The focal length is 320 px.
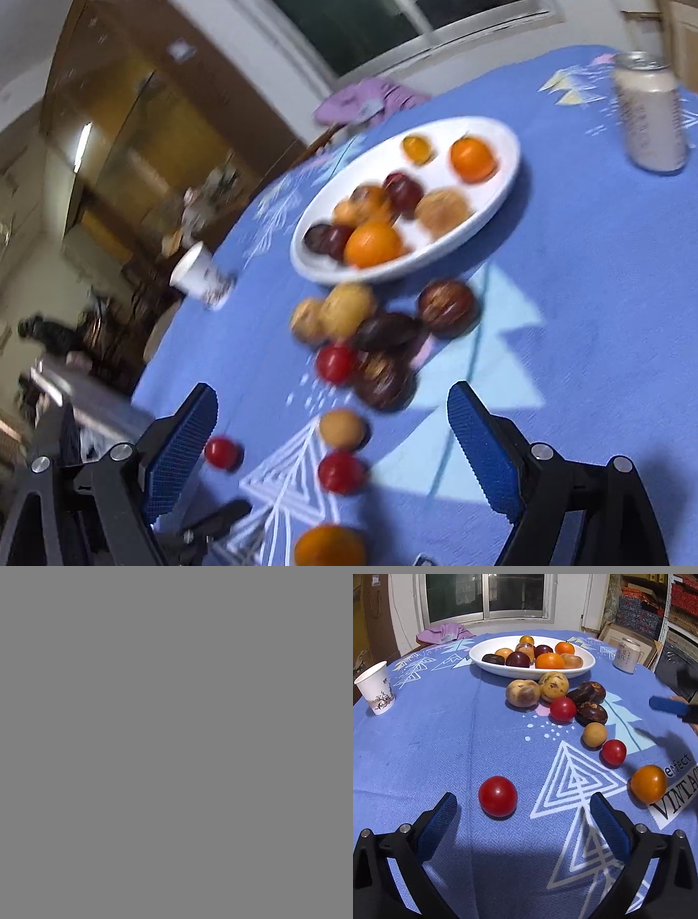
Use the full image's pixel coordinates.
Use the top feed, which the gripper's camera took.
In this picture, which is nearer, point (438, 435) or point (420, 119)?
point (438, 435)

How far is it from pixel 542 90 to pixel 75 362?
11.952ft

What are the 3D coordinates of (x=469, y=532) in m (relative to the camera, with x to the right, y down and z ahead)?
(0.060, 0.119, 0.111)

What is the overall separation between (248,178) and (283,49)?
65.9 centimetres

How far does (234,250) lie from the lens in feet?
1.949

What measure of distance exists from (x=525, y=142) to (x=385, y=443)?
1.050 feet

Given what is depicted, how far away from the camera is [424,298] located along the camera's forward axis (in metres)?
0.207

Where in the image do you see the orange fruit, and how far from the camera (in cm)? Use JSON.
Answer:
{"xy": [330, 554], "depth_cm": 11.4}

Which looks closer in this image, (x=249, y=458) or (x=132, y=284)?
(x=249, y=458)

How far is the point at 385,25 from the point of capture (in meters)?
1.100

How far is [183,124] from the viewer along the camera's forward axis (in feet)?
3.797

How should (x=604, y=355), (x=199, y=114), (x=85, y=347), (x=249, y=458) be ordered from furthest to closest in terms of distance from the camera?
(x=85, y=347) > (x=199, y=114) > (x=249, y=458) > (x=604, y=355)

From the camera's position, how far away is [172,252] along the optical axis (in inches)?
61.94

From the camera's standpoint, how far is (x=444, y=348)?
7.82 inches

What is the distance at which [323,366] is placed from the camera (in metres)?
0.219

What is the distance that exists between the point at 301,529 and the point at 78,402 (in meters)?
0.335

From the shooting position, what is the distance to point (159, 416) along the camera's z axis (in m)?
0.358

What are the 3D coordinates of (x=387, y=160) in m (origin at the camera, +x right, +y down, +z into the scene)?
(0.052, -0.161, 0.400)
